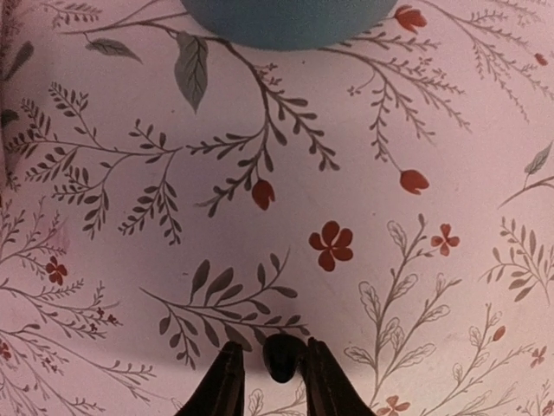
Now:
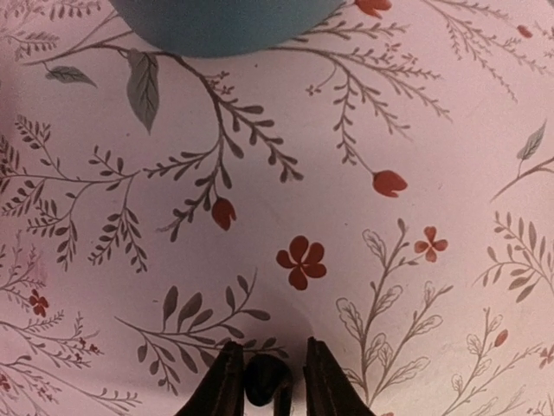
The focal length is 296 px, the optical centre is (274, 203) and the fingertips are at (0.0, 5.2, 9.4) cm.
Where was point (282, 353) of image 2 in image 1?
[304, 331]
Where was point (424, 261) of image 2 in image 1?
[438, 254]
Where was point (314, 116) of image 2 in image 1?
[353, 114]
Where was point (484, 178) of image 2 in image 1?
[494, 187]
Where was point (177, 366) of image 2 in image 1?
[199, 339]
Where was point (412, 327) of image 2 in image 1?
[423, 314]
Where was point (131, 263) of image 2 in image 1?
[164, 235]
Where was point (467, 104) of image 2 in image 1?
[485, 119]
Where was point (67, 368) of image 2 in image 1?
[78, 339]
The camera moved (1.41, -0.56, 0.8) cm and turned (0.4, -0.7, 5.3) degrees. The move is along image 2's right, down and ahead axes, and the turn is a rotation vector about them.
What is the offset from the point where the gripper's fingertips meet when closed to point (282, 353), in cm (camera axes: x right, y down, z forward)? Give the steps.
In image 1: (304, 331)
Lens distortion: noticeable, but triangulation still works here
Without the rotation = (304, 331) rotated by (-0.4, 0.7, -5.3) degrees = (320, 330)
Shift in x = 320 − 282 = 38 px
Pixels from centre = 320 − 274 = 46 px
Depth = (focal length × move right − pixels from centre × move ahead) ÷ shift = (296 × 1.41 − 46 × 0.8) ÷ 38 = (417.36 − 36.8) ÷ 38 = 380.56 ÷ 38 = 10.0 cm
Right of the camera ≈ 0.3 cm
Down from the camera ≈ 5.6 cm
Offset = (right, down, depth) − fingertips = (0.3, 5.6, 10.0) − (0.0, 5.2, 9.4) = (0.3, 0.4, 0.6) cm
If I closed now, would that point be between the fingertips? yes
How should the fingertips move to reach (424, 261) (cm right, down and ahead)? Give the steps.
In image 1: (438, 254)
Lens distortion: too large to triangulate
Depth ≈ 9.2 cm
Right of the camera ≈ 5.2 cm
Down from the camera ≈ 2.0 cm
Offset = (right, down, depth) − fingertips = (5.2, 2.0, 9.2) − (0.0, 5.2, 9.4) = (5.2, -3.2, -0.2) cm
If I closed now, would that point be between the fingertips? no
